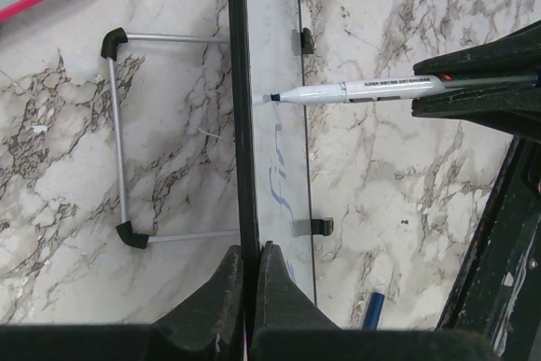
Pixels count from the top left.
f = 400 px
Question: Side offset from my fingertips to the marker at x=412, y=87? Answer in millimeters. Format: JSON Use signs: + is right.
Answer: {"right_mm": 69}

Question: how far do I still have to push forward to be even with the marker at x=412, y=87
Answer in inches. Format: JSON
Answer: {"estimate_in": 2.9}

